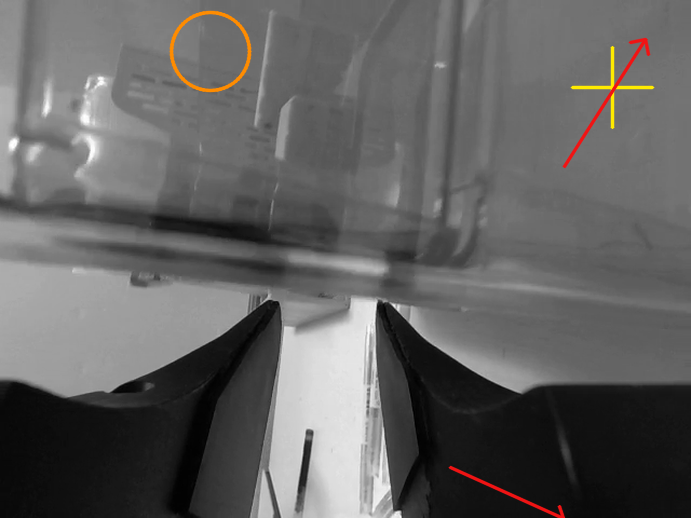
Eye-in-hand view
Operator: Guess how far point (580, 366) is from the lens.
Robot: 16.3 cm.
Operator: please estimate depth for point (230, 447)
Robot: 8.5 cm.
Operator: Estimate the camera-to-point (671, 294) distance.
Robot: 13.2 cm.
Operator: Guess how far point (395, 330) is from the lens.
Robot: 11.4 cm.
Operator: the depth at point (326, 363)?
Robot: 53.3 cm.
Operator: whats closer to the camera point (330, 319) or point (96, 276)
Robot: Point (330, 319).
